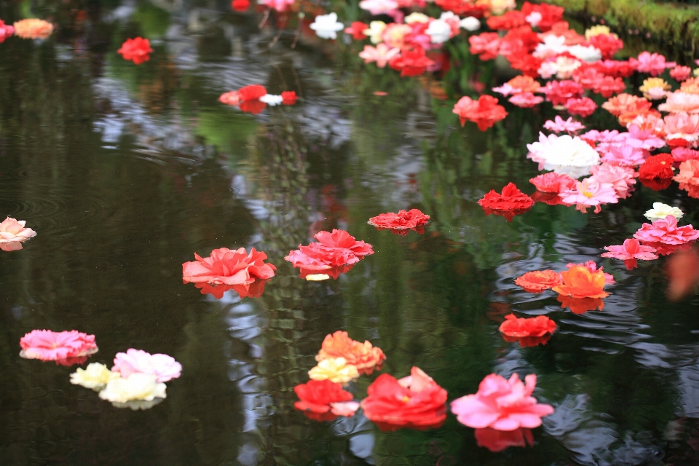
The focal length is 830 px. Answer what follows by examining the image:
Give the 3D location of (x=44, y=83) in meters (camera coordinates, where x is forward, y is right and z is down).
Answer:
(3.90, -1.43, -0.70)

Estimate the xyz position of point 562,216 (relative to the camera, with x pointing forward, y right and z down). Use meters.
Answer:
(2.48, 0.63, -0.05)

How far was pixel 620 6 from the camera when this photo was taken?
5426 mm

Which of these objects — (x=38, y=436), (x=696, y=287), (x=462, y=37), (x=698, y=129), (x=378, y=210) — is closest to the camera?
(x=38, y=436)

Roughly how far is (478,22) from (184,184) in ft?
11.6

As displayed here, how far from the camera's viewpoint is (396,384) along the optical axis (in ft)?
4.83

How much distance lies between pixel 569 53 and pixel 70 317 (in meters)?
3.21

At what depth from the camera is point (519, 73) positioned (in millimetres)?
4332

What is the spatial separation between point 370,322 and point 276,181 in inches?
40.2

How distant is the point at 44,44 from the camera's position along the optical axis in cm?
479

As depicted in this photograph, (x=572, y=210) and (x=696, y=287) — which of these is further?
(x=572, y=210)

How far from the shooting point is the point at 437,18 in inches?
230

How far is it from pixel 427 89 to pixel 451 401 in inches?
106

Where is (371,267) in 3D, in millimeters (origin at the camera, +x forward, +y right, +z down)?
(2115, 56, 88)

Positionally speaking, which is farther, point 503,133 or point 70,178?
point 503,133

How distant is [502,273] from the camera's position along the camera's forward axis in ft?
6.86

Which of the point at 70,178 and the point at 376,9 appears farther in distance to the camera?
the point at 376,9

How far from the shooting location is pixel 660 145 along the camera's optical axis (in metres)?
3.04

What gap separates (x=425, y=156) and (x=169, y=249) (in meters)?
1.17

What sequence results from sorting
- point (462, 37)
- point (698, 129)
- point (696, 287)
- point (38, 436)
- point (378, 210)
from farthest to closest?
point (462, 37), point (698, 129), point (378, 210), point (696, 287), point (38, 436)

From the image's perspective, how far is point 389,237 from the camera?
7.57 ft

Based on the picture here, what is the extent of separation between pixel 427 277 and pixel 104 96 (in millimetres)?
2220

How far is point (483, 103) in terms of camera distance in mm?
3488
